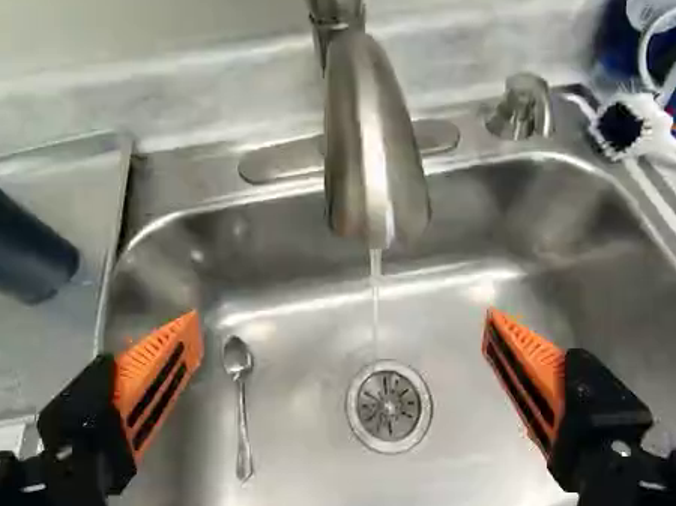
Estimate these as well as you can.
**Question:** To pick up the drain, how wide is it across?
**Answer:** About 11.4 centimetres.

**Question:** Camera-to-spoon range?
**Answer:** The depth is 50.7 centimetres.

**Question:** Pick the farther one: the drain or the faucet at (376, 188).
**Answer:** That would be the drain.

**Question:** Tell me how far it is between the faucet at (376, 188) and the drain at (389, 398).
**Answer:** Around 40.8 centimetres, point to point.

